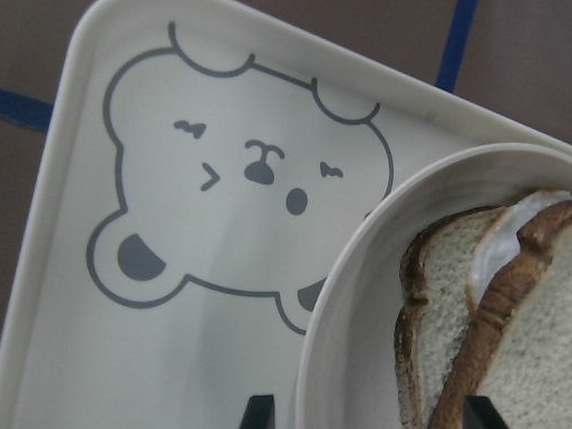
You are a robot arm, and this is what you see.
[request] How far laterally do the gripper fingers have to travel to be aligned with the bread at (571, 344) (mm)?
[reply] Close to 88 millimetres right.
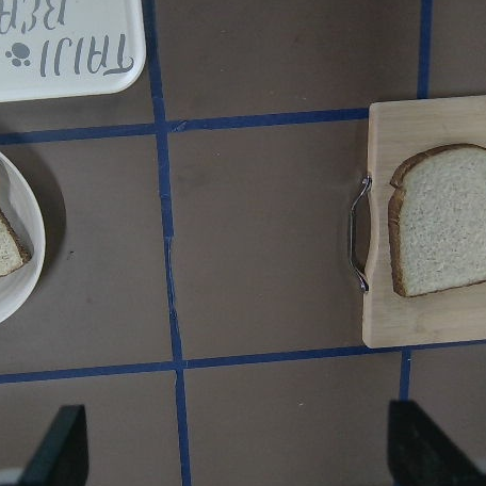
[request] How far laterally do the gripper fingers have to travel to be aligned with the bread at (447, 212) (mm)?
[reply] Close to 214 millimetres right.
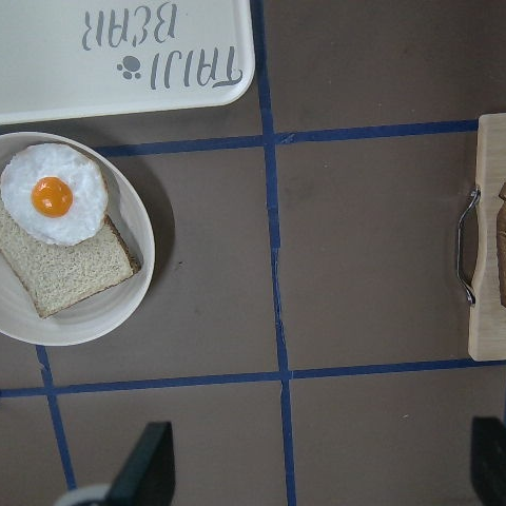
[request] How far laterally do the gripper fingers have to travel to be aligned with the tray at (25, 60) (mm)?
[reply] Close to 233 millimetres left.
